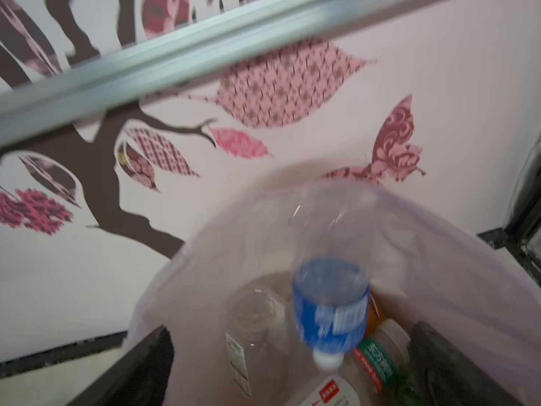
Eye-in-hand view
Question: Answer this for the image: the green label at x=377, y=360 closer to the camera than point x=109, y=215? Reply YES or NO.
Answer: YES

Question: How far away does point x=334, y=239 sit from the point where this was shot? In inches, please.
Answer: 10.3 inches

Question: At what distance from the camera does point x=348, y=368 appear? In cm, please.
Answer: 24.2 centimetres

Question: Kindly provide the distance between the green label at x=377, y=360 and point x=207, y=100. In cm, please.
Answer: 31.1 centimetres

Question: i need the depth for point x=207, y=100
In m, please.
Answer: 0.266 metres

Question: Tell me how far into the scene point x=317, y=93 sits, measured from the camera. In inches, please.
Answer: 10.6 inches

